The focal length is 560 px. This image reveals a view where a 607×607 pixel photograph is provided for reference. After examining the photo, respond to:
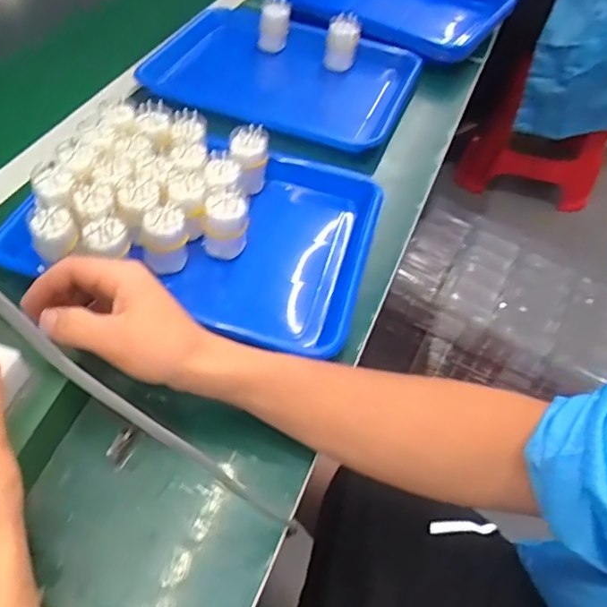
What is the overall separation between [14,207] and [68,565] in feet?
1.030

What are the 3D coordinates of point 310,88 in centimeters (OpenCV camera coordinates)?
(0.7, -31.3, 81.2)

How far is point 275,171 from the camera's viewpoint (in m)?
0.612

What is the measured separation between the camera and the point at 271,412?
398mm

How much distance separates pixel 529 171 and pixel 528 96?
303mm

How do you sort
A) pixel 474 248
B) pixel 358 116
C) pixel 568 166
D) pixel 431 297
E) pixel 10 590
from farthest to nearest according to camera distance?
pixel 568 166, pixel 474 248, pixel 431 297, pixel 358 116, pixel 10 590

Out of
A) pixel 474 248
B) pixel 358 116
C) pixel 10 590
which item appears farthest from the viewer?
pixel 474 248

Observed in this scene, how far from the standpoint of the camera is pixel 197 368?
1.229ft

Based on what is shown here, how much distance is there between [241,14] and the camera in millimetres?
831

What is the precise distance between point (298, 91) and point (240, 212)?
39.0 centimetres

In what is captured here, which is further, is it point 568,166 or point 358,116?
point 568,166

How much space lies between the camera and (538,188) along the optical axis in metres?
1.861

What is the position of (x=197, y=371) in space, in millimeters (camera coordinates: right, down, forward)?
(-72, 45, 375)

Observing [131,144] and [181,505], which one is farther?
[131,144]

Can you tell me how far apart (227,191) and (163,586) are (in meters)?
0.321

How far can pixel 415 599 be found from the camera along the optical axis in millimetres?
540

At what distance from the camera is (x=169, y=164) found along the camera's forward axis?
1.718 ft

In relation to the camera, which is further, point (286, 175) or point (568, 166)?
point (568, 166)

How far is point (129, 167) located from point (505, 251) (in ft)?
2.854

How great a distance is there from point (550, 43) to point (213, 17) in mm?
1051

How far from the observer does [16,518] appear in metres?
0.300

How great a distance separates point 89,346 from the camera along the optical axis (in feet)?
1.146

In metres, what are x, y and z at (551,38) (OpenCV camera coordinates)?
(0.612, -0.671, 1.490)
